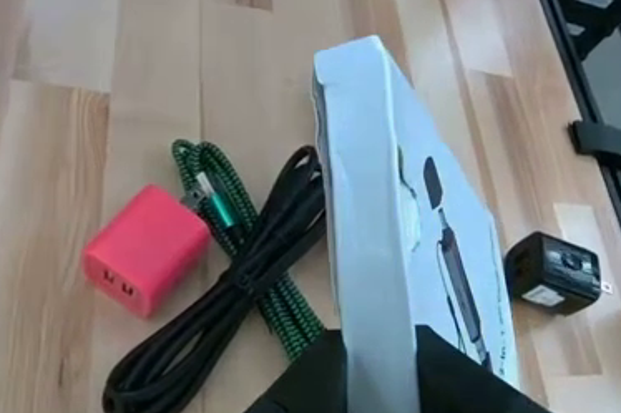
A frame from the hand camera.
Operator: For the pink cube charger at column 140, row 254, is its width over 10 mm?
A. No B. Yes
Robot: B
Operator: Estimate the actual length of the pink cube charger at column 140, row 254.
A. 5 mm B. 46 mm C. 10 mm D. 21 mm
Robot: B
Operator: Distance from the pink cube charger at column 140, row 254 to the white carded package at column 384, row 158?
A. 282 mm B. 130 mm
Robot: B
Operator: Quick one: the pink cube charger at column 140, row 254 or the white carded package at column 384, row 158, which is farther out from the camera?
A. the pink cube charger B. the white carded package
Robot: A
